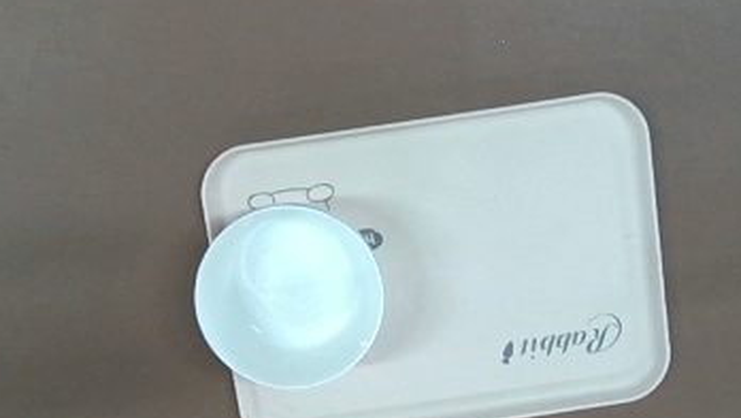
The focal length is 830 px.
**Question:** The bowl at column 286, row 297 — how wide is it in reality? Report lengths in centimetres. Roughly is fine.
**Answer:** 12 cm

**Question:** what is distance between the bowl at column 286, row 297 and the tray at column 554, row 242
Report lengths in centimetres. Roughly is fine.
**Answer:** 19 cm

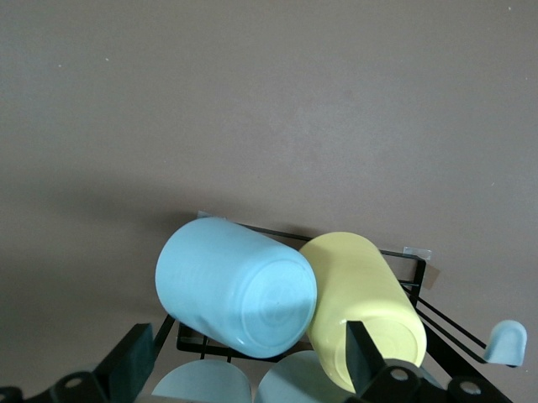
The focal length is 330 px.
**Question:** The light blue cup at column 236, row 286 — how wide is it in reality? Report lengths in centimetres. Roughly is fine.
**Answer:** 6 cm

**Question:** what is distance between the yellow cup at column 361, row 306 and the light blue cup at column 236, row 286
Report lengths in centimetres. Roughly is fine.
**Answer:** 6 cm

